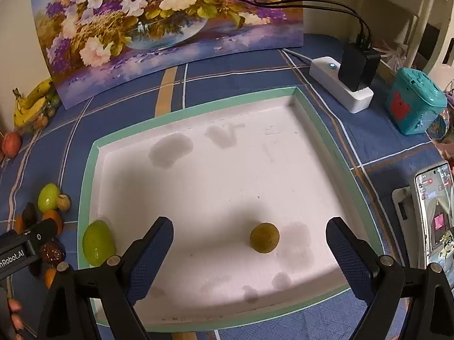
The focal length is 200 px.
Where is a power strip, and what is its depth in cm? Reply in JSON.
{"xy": [324, 68], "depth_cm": 28.1}
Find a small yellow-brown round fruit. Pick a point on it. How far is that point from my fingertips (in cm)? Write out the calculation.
Where the fingertips would meet: at (249, 218), depth: about 12.9 cm
Small yellow-brown round fruit: at (264, 239), depth: about 15.6 cm
Ahead = object depth - fingertip depth = 15.6 - 12.9 = 2.7 cm
Right of the fingertips: about 1.2 cm
Down from the fingertips: about 2.5 cm
Distance = sqrt(ahead^2 + right^2 + down^2) = sqrt(2.7^2 + 1.2^2 + 2.5^2) = 3.9 cm
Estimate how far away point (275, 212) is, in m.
0.188
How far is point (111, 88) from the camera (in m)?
0.338
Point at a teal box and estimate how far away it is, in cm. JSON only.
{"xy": [415, 102], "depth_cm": 19.5}
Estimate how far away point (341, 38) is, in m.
0.433
